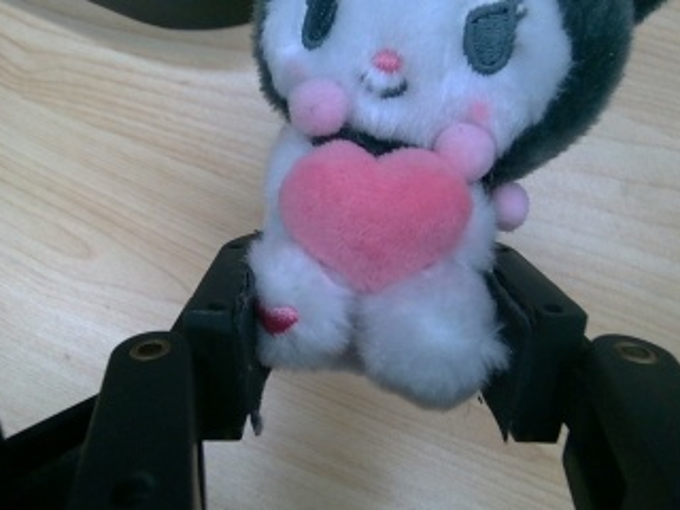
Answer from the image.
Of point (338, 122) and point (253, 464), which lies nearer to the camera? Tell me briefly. From the camera's viewpoint, the closer of point (338, 122) and point (253, 464) is point (338, 122).
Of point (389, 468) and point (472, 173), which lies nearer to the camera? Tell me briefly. From the camera's viewpoint, the closer of point (389, 468) and point (472, 173) is point (472, 173).
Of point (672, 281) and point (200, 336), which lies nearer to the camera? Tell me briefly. From the camera's viewpoint, the closer of point (672, 281) and point (200, 336) is point (200, 336).
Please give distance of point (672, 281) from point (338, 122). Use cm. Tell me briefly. The distance from point (672, 281) to point (338, 122) is 17.4cm.
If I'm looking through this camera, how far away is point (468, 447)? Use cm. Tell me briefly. The depth of point (468, 447) is 17.8cm.
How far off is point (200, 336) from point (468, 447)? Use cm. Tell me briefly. The 3D distance between point (468, 447) and point (200, 336) comes to 14.0cm.
